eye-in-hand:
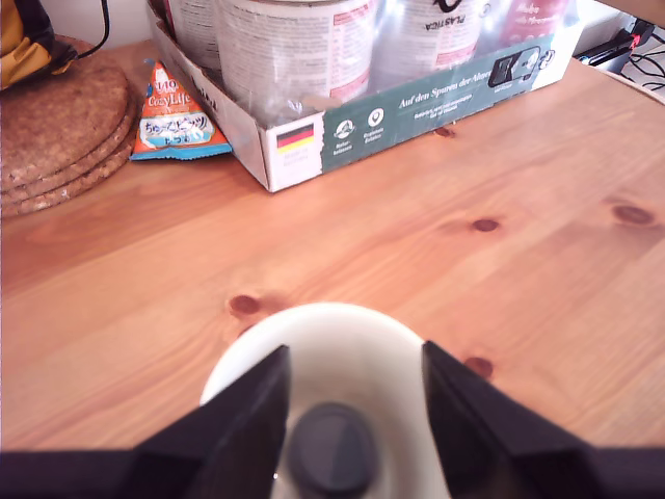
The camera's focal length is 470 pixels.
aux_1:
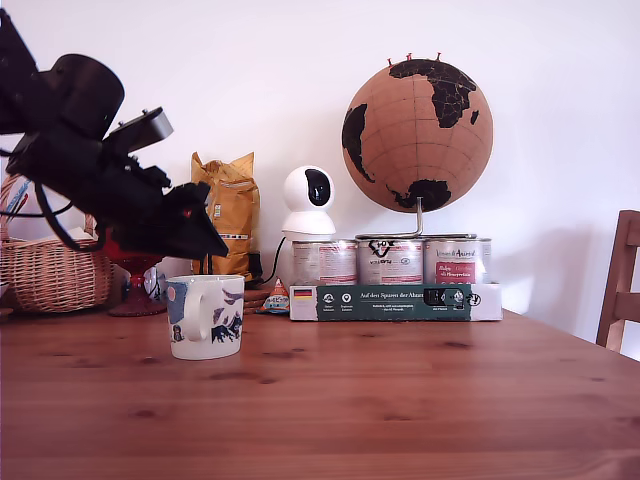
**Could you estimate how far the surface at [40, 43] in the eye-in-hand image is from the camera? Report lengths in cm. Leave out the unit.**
31.1

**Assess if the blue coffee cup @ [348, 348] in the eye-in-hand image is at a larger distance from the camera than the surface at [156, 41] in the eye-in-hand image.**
No

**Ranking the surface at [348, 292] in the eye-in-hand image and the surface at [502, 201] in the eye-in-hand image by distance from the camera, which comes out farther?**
surface at [502, 201] in the eye-in-hand image

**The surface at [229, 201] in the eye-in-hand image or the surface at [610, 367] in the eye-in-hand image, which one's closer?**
surface at [610, 367] in the eye-in-hand image

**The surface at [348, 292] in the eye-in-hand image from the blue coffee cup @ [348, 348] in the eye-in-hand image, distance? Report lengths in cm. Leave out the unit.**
10.2

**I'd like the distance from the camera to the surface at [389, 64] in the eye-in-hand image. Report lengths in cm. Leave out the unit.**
32.2

